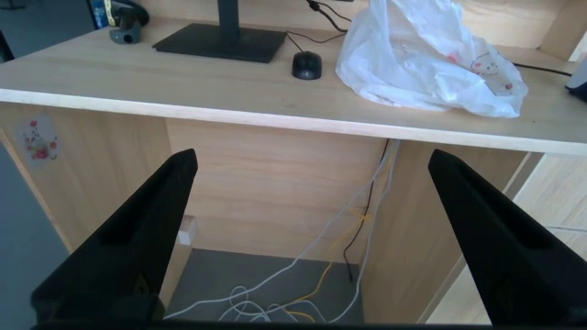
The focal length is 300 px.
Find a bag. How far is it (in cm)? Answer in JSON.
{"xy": [415, 63], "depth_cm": 39.1}
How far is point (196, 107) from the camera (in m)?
0.408
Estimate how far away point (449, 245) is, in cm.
57.3
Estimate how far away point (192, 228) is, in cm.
113.3
